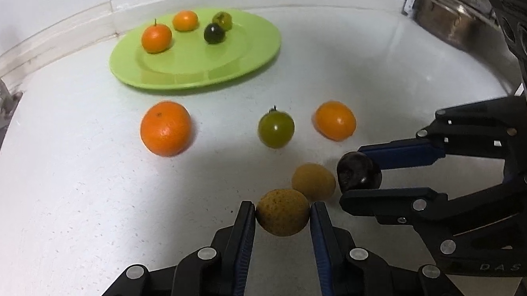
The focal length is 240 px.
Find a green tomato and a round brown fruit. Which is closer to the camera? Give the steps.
Green tomato: at (277, 124), depth ≈ 17.8 cm
Round brown fruit: at (281, 209), depth ≈ 11.5 cm
Depths: 11.5 < 17.8
Closer to the camera: round brown fruit
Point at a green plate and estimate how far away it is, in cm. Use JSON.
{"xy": [194, 63], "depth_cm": 25.0}
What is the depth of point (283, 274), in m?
0.13
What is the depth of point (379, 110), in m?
0.24
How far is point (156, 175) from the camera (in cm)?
16.2
